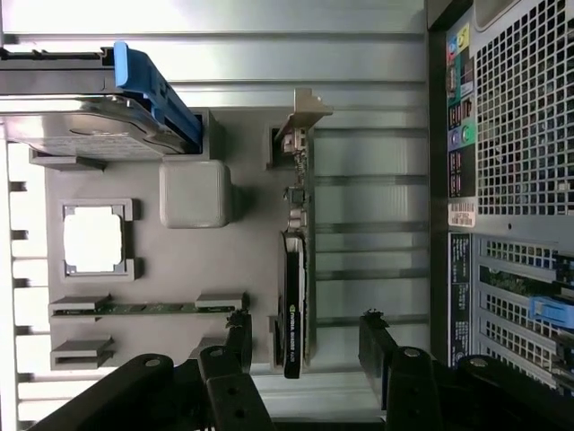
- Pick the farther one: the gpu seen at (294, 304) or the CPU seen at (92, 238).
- The CPU.
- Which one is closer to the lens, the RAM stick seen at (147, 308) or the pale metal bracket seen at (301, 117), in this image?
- The pale metal bracket.
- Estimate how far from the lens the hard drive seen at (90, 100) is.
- Around 138 mm.
